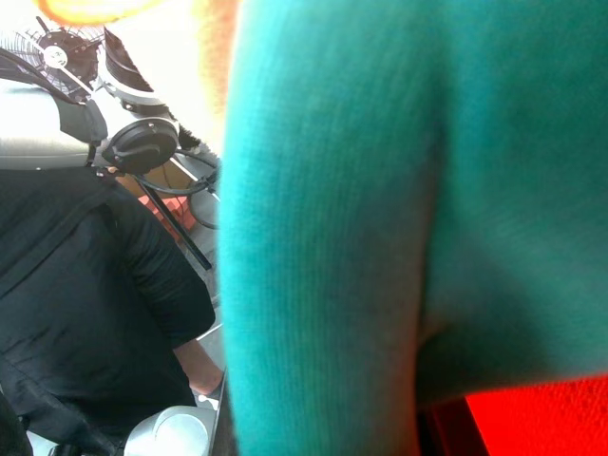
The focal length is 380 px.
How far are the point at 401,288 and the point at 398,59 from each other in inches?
1.23

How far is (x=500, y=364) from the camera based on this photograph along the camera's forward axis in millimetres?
64

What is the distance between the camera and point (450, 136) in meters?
0.051

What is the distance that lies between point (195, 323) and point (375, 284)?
0.775 metres

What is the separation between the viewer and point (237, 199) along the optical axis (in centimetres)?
5.2

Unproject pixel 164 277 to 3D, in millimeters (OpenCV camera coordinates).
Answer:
(-258, 97, 720)

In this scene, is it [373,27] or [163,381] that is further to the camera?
[163,381]

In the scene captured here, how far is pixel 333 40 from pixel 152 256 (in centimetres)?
71.6

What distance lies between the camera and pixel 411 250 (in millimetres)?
55

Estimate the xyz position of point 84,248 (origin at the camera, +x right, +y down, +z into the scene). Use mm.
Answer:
(-331, 32, 574)

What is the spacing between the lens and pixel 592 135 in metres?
0.049

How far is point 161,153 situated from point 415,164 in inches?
13.07

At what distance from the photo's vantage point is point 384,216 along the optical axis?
5.1 cm

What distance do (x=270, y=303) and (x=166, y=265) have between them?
72.2 centimetres

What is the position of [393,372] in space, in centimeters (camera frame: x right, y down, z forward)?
(1.4, 2.2, 5.6)

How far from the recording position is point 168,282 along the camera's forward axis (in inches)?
28.60

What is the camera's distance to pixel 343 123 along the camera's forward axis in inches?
1.91

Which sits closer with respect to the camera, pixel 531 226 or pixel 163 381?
pixel 531 226

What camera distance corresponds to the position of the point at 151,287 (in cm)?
69.6
